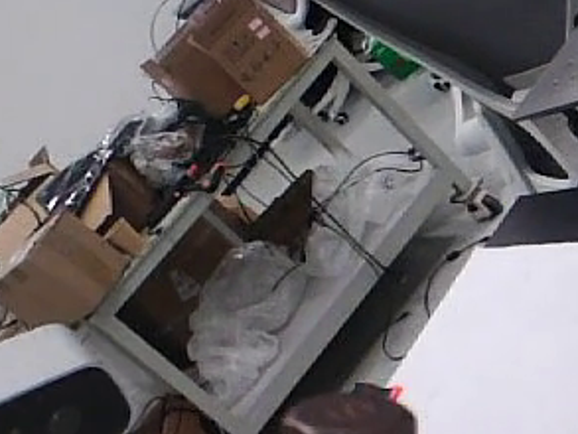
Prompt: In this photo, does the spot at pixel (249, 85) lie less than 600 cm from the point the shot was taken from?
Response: yes

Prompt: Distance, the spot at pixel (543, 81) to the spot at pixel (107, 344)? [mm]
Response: A straight line from the spot at pixel (543, 81) to the spot at pixel (107, 344) would be 1684 mm long.

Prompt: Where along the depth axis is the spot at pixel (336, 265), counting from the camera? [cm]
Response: From the lens, the spot at pixel (336, 265) is about 266.5 cm away.

